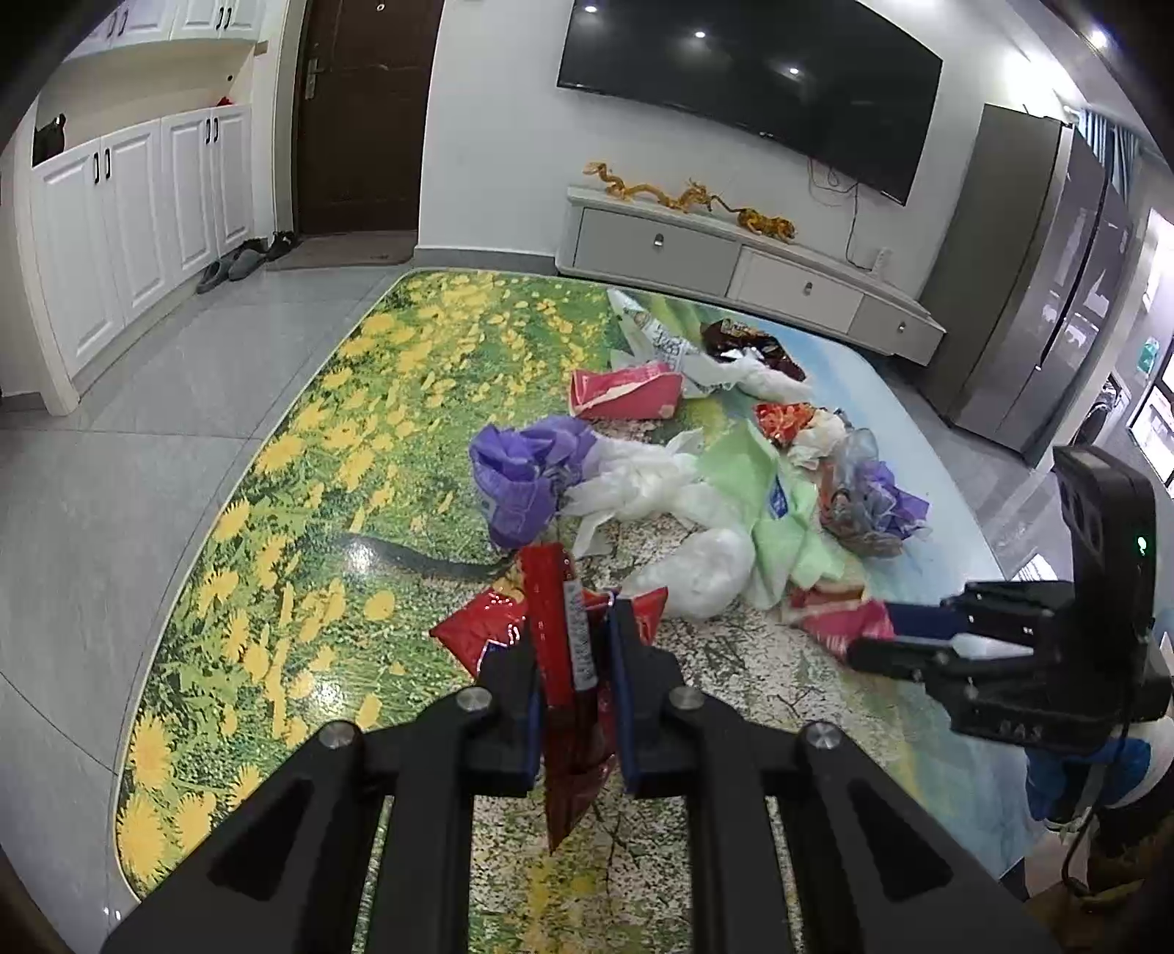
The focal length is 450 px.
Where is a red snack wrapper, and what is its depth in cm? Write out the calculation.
Position in the image: (646, 392)
Opposite edges: (569, 391), (681, 391)
Size in the image = 681 - 569 = 112 px
Real size ≈ 7.4 cm
Depth = focal length * real size / size in the image = 450 * 7.4 / 112 = 29.7 cm
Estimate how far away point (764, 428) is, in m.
0.313
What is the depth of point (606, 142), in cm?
132.4
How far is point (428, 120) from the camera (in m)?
1.215
